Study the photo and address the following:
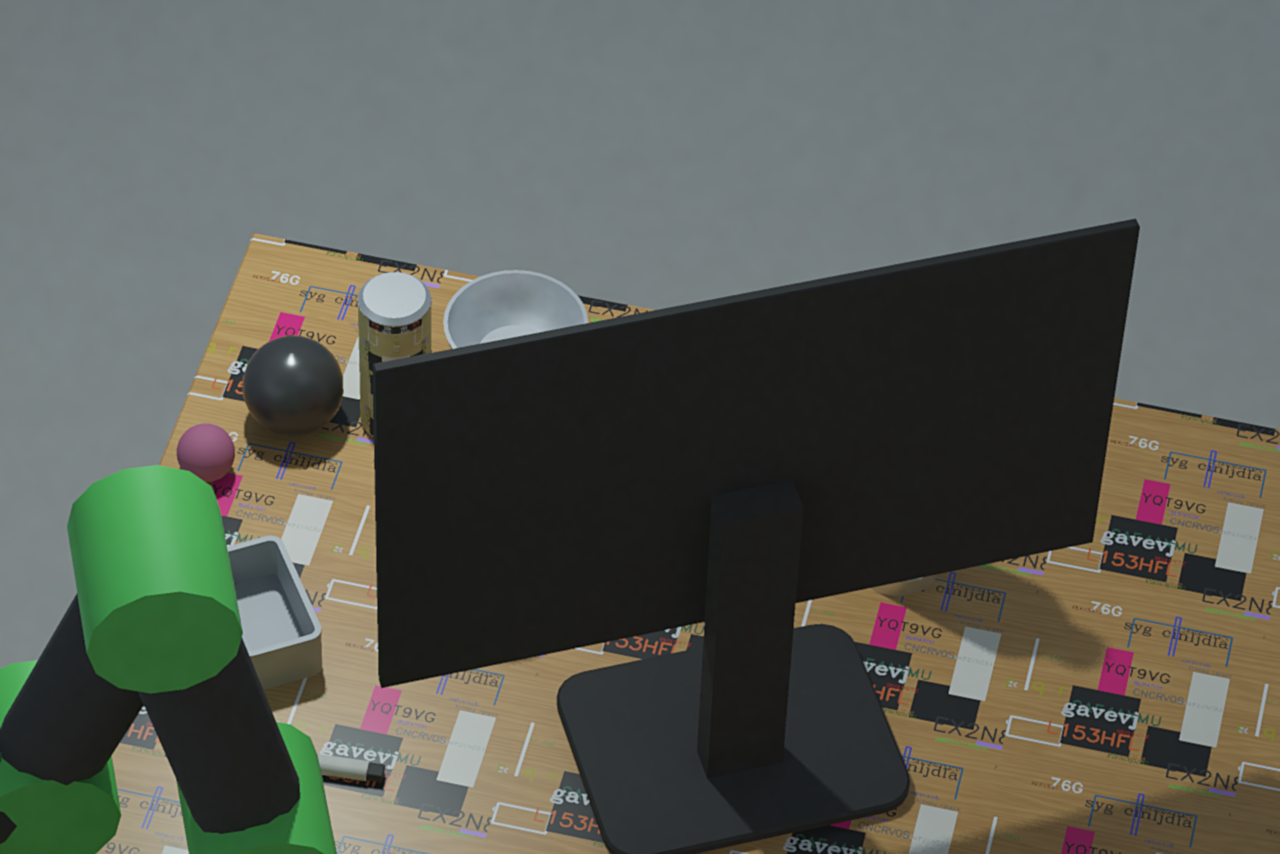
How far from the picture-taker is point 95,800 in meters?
3.17

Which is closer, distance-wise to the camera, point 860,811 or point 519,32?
point 860,811

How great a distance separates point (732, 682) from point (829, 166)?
159.0cm

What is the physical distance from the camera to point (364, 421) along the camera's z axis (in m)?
3.56

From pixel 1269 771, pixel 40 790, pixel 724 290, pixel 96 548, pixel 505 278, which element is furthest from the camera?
pixel 724 290

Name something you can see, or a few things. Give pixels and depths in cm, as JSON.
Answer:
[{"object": "tray", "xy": [275, 613], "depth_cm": 344.9}, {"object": "ball", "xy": [206, 451], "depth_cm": 350.3}]

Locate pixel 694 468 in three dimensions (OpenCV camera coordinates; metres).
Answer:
(0.035, 0.027, 3.144)

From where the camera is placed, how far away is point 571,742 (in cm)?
337.1

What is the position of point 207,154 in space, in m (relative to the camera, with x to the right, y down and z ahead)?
(-0.428, -0.270, 4.791)

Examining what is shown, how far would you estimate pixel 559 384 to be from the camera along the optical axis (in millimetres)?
3045

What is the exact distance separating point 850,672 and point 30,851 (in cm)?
60.3

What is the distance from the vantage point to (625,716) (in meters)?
3.39

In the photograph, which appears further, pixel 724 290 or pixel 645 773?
pixel 724 290

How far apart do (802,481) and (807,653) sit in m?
0.27

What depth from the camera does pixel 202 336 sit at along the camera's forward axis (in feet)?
15.18

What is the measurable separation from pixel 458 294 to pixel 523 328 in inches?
2.34

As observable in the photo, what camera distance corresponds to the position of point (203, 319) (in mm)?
4641

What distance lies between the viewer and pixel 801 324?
3.07 metres
